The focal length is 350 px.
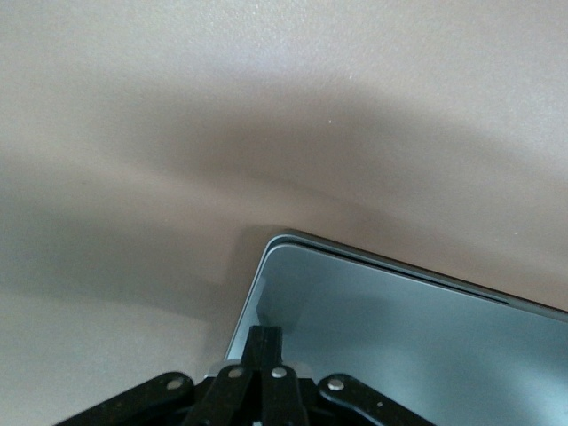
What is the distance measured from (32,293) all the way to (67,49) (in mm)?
117

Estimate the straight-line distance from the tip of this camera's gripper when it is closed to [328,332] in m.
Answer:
0.035

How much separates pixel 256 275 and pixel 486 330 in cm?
12.7

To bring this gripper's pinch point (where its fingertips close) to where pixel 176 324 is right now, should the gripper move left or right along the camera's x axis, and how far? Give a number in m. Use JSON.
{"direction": "left", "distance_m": 0.048}

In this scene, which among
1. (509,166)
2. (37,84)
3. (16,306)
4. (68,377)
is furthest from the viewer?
(68,377)

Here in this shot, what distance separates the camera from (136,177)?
0.479 feet

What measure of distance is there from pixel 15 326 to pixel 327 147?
18.2 cm

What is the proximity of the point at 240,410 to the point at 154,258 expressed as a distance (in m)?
0.089

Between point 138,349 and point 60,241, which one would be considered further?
point 138,349

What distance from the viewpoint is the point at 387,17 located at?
125 mm

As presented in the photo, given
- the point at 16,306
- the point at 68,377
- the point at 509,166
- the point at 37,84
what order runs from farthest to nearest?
the point at 68,377 → the point at 16,306 → the point at 509,166 → the point at 37,84

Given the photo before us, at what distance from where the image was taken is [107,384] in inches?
7.72

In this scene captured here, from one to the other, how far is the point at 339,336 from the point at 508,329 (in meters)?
0.091

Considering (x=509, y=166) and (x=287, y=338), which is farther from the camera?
(x=287, y=338)

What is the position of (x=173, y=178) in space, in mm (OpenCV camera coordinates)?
(-48, -16, 147)

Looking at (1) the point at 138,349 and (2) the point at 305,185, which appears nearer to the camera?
(2) the point at 305,185

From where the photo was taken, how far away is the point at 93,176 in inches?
5.72

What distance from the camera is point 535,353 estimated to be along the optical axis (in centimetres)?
19.1

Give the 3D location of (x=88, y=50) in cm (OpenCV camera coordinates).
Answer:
(-7.3, -6.1, 12.5)

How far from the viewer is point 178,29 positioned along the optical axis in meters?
0.124

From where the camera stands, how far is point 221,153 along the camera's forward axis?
143 millimetres

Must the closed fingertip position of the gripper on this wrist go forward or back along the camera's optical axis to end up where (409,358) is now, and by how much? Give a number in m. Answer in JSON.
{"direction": "forward", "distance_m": 0.023}

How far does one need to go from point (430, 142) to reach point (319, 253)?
0.068m

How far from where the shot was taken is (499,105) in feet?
0.456

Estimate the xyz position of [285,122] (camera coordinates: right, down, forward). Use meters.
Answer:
(-0.001, -0.038, 0.139)

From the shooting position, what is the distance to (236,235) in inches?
6.28

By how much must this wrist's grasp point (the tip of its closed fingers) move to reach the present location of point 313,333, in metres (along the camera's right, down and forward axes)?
(0.024, -0.002, 0.013)
